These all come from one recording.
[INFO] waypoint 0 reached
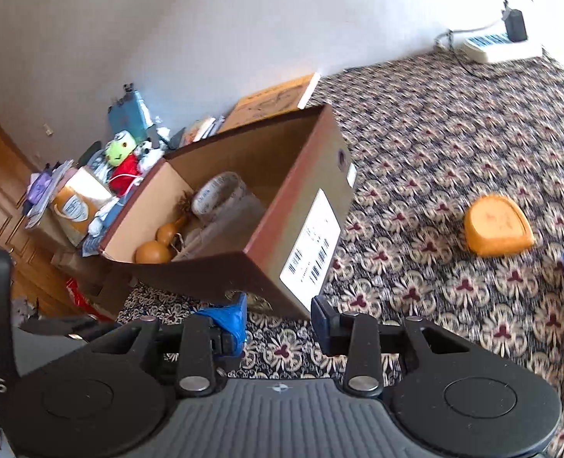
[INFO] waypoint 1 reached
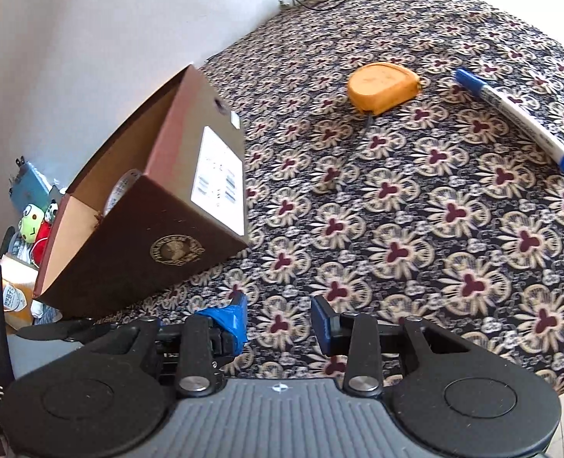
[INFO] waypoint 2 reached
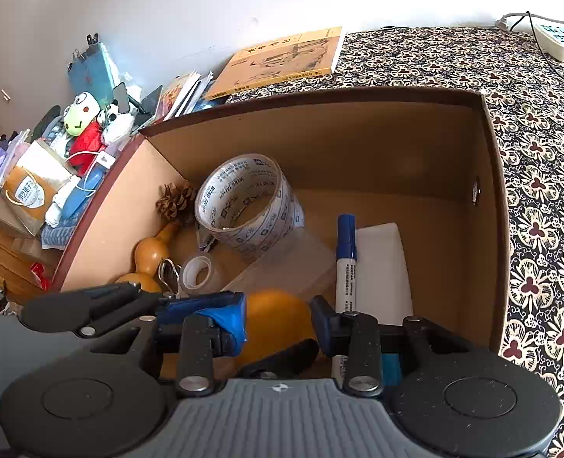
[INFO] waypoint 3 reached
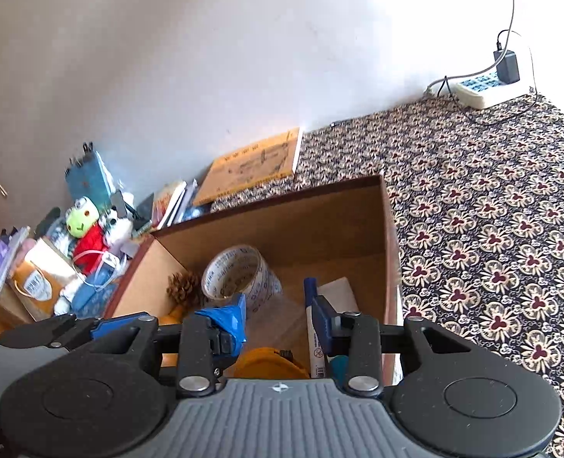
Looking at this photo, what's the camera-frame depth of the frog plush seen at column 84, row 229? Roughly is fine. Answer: about 73 cm
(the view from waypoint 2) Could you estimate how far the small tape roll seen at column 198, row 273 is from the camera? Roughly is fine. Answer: about 27 cm
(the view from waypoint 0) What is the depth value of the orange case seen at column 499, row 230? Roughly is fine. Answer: about 19 cm
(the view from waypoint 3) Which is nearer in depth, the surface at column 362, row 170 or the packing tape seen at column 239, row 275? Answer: the packing tape seen at column 239, row 275
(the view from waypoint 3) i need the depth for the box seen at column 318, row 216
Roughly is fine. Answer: about 30 cm
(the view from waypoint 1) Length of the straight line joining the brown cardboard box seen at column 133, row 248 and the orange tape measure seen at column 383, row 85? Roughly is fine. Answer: about 26 cm
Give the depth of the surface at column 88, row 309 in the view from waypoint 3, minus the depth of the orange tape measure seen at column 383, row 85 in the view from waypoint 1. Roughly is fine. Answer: 36 cm
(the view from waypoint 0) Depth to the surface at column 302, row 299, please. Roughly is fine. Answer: about 24 cm
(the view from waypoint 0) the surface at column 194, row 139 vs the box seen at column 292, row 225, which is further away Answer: the surface at column 194, row 139
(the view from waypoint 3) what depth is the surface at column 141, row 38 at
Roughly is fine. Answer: about 53 cm
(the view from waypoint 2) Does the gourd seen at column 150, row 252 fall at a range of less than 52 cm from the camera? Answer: yep
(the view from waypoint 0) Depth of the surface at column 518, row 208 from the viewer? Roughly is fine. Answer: about 19 cm
